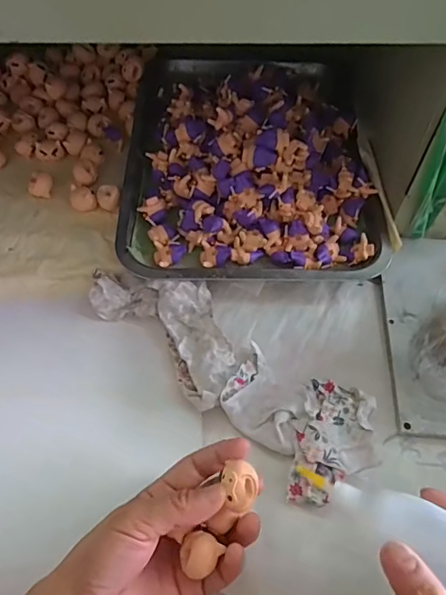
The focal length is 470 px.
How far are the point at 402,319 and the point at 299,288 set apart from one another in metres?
0.098

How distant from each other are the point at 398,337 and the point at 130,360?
0.240m

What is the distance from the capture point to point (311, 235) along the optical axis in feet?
1.473

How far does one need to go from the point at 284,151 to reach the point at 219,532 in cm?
33.3

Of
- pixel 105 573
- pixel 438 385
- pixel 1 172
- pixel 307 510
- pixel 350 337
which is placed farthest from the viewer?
pixel 1 172

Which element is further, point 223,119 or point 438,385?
point 223,119

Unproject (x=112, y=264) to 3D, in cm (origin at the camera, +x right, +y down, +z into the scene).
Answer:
(-10.8, -3.2, 46.3)

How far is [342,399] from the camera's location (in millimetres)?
389

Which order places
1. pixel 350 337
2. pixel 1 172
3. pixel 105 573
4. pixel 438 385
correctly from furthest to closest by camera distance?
pixel 1 172
pixel 350 337
pixel 438 385
pixel 105 573

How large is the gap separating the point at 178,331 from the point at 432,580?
0.255 m

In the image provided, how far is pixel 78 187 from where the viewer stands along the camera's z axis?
487 mm

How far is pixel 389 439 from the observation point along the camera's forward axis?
386mm

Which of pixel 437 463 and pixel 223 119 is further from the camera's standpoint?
pixel 223 119

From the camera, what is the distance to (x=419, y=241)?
1.599ft

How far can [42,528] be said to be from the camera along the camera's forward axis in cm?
36.0

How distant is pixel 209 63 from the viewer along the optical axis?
0.616m

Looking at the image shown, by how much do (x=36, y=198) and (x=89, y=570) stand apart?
0.365m

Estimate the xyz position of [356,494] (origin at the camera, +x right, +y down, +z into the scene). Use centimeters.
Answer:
(7.7, 11.4, 27.5)

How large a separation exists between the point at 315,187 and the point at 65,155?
28.0 cm

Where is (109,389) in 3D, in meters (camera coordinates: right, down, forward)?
(-0.099, 0.080, 0.411)

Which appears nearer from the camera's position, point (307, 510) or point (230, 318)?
point (307, 510)

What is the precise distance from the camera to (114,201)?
481 millimetres

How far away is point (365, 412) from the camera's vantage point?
38.2 centimetres
